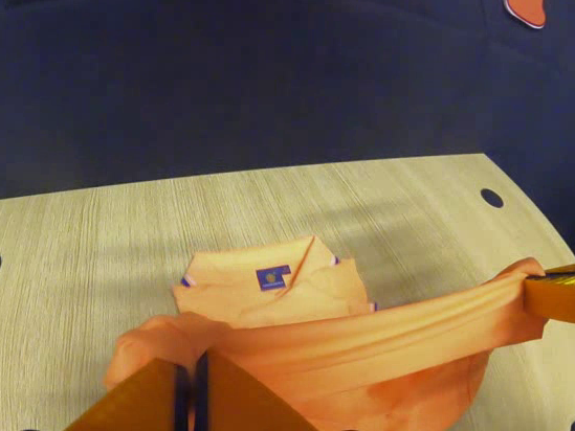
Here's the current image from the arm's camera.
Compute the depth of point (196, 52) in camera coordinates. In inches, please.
13.1 inches

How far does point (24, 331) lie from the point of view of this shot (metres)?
0.262 metres

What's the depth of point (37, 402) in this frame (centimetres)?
20.7 centimetres

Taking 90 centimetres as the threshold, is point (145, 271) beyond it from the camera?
no

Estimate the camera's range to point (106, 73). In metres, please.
0.305 metres

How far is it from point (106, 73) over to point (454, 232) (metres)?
0.548 metres

